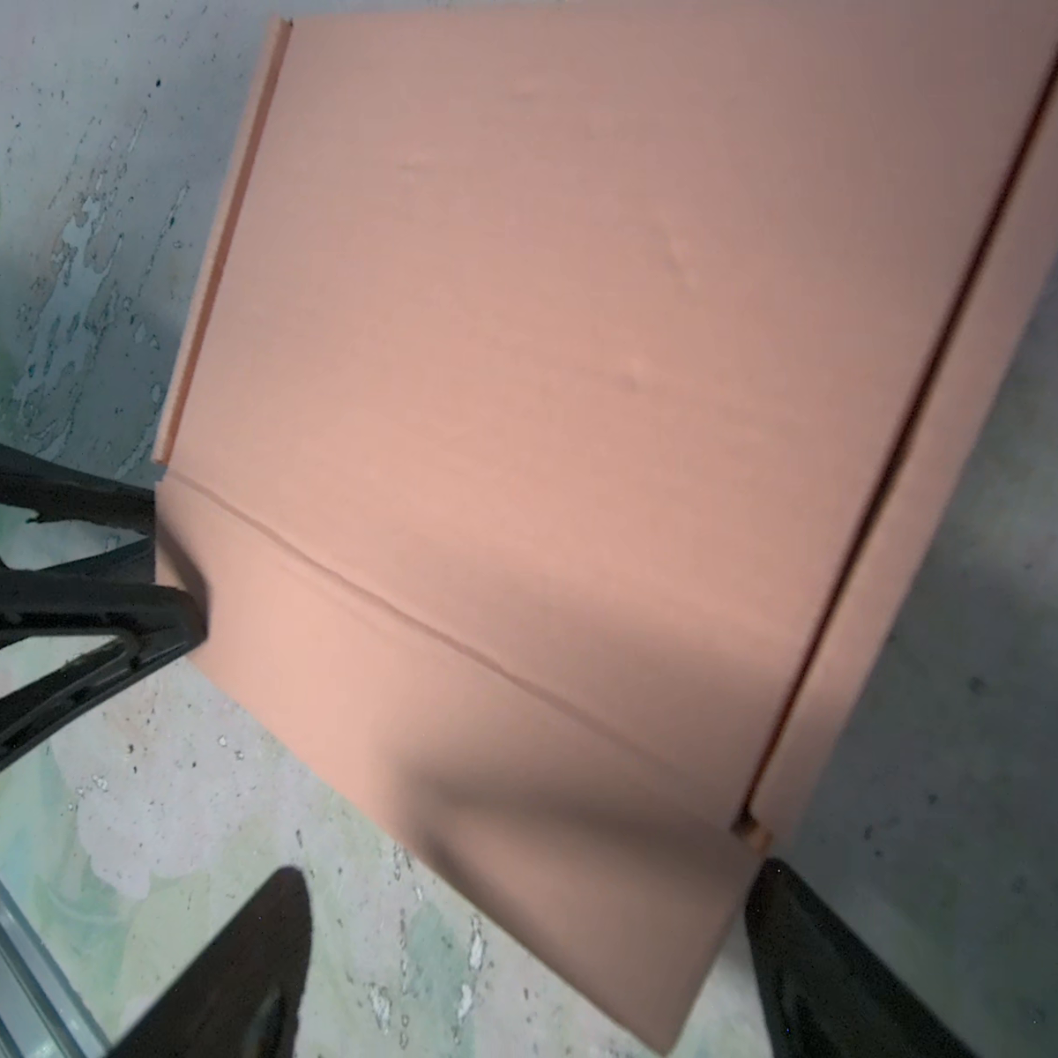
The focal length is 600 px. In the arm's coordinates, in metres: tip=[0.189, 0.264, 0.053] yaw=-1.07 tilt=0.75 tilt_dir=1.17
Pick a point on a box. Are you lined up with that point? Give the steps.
Box: pixel (621, 367)
Going straight down, the gripper lands at: (515, 893)
Error right in the picture ≈ 0.021 m
Error up in the picture ≈ 0.075 m
Picture right, in the arm's axes = (cos(yaw), sin(yaw)) = (cos(-1.07), sin(-1.07)) = (0.480, -0.877)
Picture up, in the arm's axes = (-sin(yaw), cos(yaw)) = (0.877, 0.480)
Move = error right × picture right + error up × picture up = 0.021 × (0.480, -0.877) + 0.075 × (0.877, 0.480) = (0.076, 0.018) m
Target = tip + move = (0.189, 0.264) + (0.076, 0.018) = (0.265, 0.282) m
Distance to move = √(0.076² + 0.018²) = 0.078 m
Lined up (within 0.02 m)? 0.078 ≥ 0.02, so no
